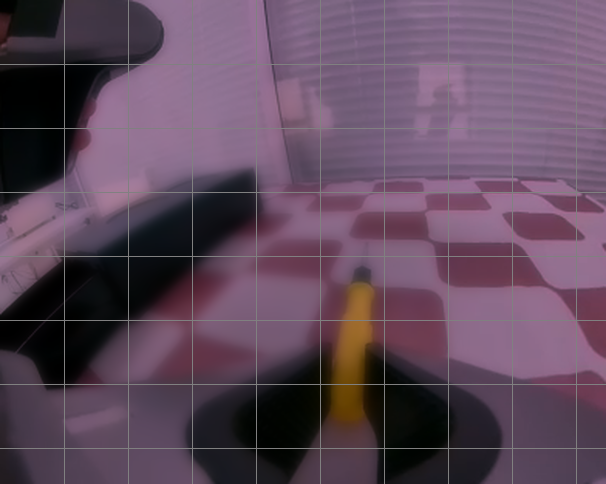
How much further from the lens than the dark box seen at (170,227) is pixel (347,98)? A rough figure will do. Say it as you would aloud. Sixteen centimetres.
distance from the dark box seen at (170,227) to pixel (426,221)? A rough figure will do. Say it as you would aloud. Twenty-six centimetres.
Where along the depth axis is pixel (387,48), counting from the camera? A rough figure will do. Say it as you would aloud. Thirty centimetres.
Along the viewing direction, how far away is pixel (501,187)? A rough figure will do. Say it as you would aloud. Twenty-seven centimetres.
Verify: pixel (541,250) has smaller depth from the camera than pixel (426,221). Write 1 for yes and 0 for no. 1
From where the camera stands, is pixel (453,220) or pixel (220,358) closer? Pixel (220,358).
